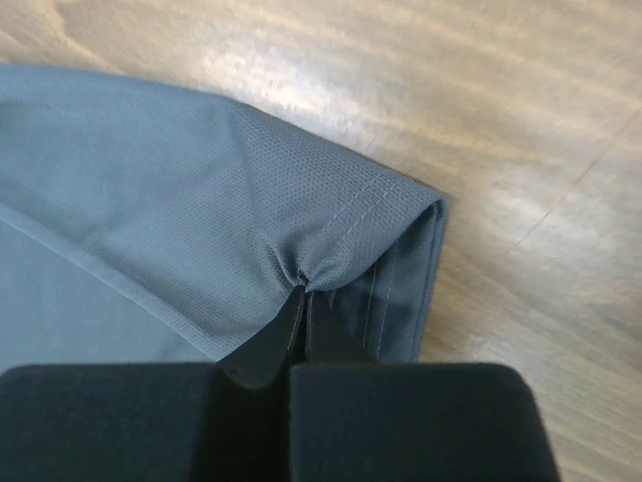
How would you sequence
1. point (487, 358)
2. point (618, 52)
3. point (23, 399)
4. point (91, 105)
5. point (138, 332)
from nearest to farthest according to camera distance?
point (23, 399) < point (618, 52) < point (487, 358) < point (91, 105) < point (138, 332)

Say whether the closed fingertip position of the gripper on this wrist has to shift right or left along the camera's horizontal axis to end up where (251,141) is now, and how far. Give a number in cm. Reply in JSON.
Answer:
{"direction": "left", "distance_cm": 2.0}

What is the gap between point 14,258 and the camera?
20.3cm

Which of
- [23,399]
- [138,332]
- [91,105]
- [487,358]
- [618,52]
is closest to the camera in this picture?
[23,399]

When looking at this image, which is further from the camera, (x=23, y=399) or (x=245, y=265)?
(x=245, y=265)

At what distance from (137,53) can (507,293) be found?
0.564ft

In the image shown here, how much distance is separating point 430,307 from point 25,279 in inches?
8.06

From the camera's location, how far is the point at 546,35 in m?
0.119

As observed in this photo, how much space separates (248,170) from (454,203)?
2.98 inches

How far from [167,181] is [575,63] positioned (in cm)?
15.2

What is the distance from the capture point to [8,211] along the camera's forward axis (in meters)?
0.187

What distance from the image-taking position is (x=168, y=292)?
0.564ft

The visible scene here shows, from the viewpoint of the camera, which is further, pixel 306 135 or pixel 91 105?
pixel 91 105

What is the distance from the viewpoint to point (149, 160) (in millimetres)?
165

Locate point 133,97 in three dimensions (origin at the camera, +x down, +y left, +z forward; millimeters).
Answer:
(-58, 76, 157)

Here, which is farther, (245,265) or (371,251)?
(245,265)

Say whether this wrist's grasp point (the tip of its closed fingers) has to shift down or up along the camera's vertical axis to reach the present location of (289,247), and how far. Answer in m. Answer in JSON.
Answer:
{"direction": "up", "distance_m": 0.018}

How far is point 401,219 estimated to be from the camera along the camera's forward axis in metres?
0.129

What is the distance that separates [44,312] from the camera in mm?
205

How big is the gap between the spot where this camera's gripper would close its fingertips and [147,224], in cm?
7.9

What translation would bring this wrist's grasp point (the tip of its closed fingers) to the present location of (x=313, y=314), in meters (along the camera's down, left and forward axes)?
(0.001, -0.003, -0.037)

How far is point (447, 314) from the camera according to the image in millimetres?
144

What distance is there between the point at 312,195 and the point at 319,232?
13 mm

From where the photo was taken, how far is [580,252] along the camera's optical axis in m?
0.128

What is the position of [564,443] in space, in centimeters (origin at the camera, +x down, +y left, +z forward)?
(7.2, -8.7, 14.1)

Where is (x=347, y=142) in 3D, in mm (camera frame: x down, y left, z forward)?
(-37, -9, 143)
